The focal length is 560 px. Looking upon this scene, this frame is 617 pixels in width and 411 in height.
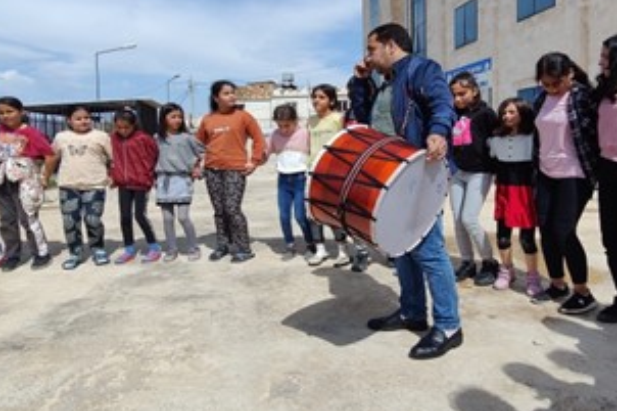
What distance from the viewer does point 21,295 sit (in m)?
5.11

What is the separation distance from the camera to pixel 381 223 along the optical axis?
9.51ft

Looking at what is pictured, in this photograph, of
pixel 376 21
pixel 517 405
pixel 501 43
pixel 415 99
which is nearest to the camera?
pixel 517 405

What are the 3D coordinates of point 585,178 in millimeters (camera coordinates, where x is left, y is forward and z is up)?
(-1837, 3557, 177)

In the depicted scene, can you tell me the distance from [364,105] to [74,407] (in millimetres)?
2488

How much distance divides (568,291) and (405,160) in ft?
7.10

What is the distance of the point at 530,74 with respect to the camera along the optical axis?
15.2 meters

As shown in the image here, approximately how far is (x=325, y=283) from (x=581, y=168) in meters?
2.38

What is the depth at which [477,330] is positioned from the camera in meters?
3.60

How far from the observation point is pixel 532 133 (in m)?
4.25

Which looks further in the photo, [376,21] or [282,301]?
[376,21]

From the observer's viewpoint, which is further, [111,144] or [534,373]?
[111,144]

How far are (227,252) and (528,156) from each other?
343cm

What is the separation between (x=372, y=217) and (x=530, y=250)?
200cm

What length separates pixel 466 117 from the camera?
4.55m

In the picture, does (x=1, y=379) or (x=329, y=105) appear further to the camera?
(x=329, y=105)

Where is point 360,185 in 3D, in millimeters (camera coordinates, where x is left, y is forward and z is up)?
(-286, 2971, 115)

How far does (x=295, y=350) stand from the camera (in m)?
3.50

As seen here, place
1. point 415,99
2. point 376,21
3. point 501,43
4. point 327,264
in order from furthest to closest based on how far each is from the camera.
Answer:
1. point 376,21
2. point 501,43
3. point 327,264
4. point 415,99

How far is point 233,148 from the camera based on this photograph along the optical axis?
5.93m

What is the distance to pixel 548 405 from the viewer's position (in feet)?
8.62

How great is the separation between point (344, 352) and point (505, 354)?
94cm

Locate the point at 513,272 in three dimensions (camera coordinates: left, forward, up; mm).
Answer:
(-1766, 4712, -569)
